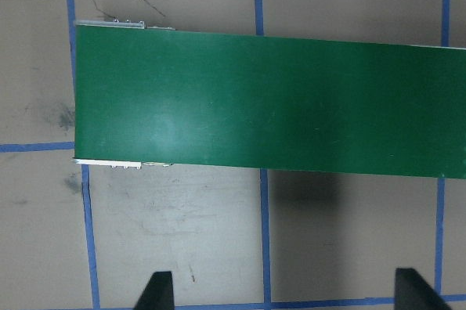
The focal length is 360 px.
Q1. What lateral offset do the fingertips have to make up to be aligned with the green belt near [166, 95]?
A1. It's 11.1 centimetres to the left.

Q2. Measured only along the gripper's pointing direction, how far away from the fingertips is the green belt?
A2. 26.3 centimetres forward.

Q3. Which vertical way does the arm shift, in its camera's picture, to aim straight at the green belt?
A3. Nudge it up.

